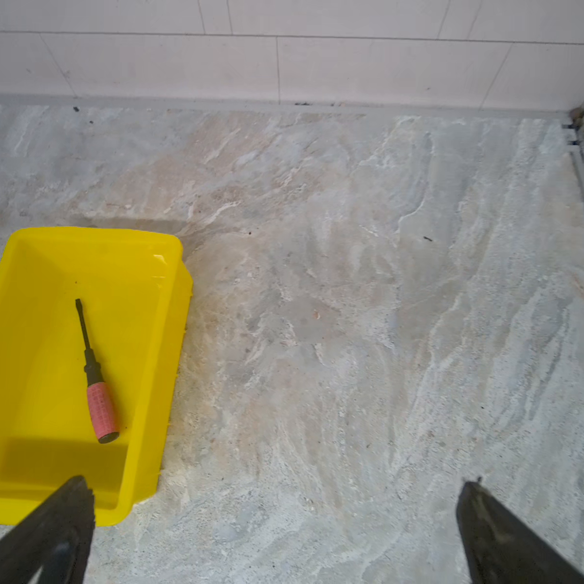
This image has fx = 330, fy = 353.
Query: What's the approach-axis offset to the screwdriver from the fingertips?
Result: 20.3 cm
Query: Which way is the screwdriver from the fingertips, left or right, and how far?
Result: left: 19.6 cm
